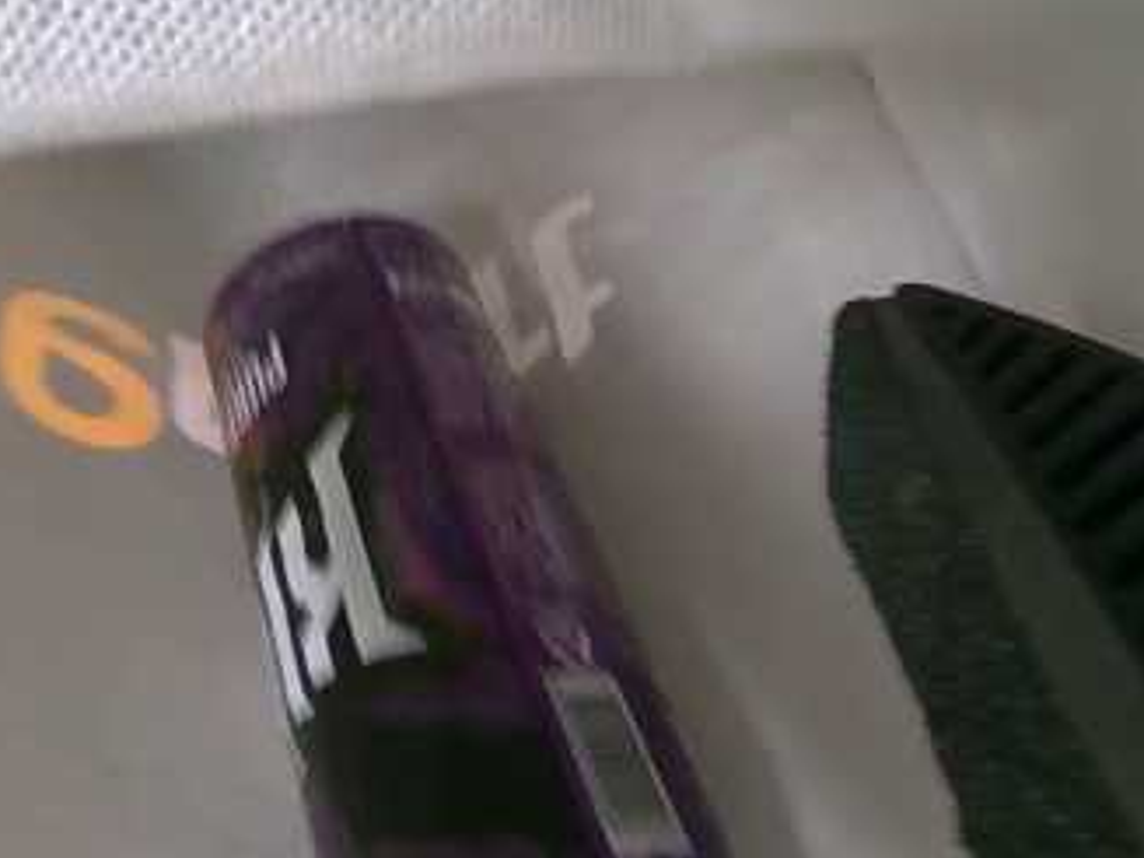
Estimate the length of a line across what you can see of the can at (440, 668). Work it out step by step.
Real size ≈ 5.3 cm
Endpoints: (284, 705), (628, 624)
Apparent size = √((628 - 284)² + (705 - 624)²) = 353 px
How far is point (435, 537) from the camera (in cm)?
20.9
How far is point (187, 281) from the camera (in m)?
0.304
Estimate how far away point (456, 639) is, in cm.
19.5
